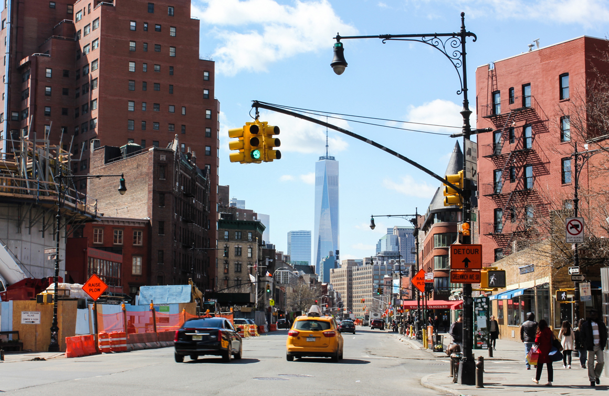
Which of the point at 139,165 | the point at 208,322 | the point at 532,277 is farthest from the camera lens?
the point at 139,165

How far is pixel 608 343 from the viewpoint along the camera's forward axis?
18297 millimetres

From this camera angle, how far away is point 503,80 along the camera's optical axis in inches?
2282

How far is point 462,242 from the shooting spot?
18.0m

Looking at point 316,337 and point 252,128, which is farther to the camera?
point 316,337

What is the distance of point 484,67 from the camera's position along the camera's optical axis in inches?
2355

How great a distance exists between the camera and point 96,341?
28500 mm

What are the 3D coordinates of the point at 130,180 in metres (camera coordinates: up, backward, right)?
(1.97, -77.25, -19.76)

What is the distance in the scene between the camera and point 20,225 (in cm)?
4928

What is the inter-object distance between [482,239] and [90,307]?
37362 millimetres

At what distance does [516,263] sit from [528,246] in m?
5.48

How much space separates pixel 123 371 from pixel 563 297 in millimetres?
20113

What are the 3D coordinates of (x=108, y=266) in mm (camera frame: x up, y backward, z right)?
(-6546, -64562, -18664)

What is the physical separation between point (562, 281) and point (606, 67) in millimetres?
24221

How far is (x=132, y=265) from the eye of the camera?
73.8m

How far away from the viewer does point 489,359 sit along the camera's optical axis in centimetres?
2723

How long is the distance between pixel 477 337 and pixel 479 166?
30.8 meters

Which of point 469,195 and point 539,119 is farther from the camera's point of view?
point 539,119

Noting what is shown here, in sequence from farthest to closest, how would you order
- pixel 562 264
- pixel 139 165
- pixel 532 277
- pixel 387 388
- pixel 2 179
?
pixel 139 165 > pixel 2 179 > pixel 532 277 > pixel 562 264 > pixel 387 388

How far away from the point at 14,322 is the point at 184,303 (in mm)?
21497

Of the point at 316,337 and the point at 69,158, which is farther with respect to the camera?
the point at 69,158

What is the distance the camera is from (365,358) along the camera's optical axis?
27.0m

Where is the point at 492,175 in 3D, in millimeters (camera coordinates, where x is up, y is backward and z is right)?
(1914, -58875, 16291)
